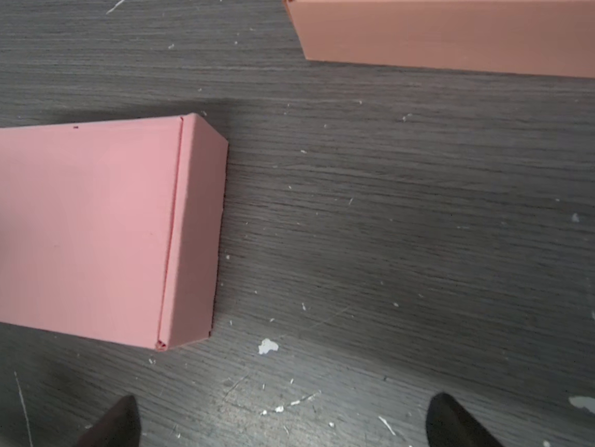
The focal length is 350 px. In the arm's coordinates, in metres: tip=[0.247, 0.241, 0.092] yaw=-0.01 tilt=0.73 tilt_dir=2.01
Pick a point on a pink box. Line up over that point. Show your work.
Pink box: at (86, 234)
Going straight down, the gripper lands at: (343, 354)
Offset right in the picture ≈ -0.120 m
Offset up in the picture ≈ 0.054 m
Picture right, in the arm's axes = (cos(yaw), sin(yaw)) = (cos(-0.01), sin(-0.01)) = (1.000, -0.010)
Picture up, in the arm's axes = (-sin(yaw), cos(yaw)) = (0.010, 1.000)
Move = offset right × picture right + offset up × picture up = -0.120 × (1.000, -0.010) + 0.054 × (0.010, 1.000) = (-0.119, 0.055) m
Goal = tip + move = (0.247, 0.241) + (-0.119, 0.055) = (0.128, 0.296) m
Distance to move = √((-0.119)² + 0.055²) = 0.131 m
Lined up before the move (within 0.02 m)? 0.131 ≥ 0.02, so no
